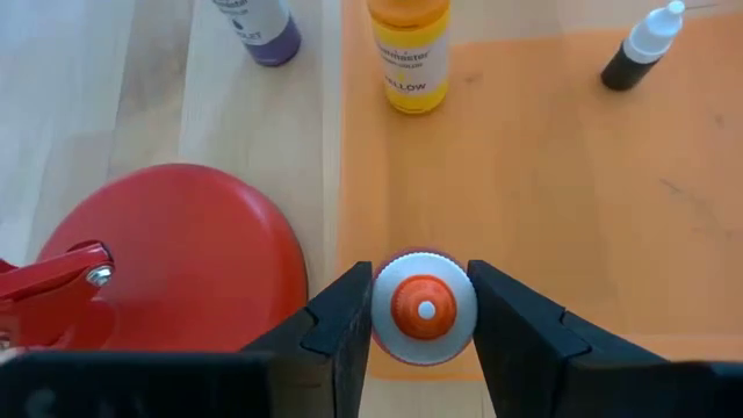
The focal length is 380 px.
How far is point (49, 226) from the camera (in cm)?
22.9
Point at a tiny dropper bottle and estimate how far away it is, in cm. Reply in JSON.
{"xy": [646, 45], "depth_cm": 16.6}
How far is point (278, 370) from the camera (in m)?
0.038
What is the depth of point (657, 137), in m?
0.191
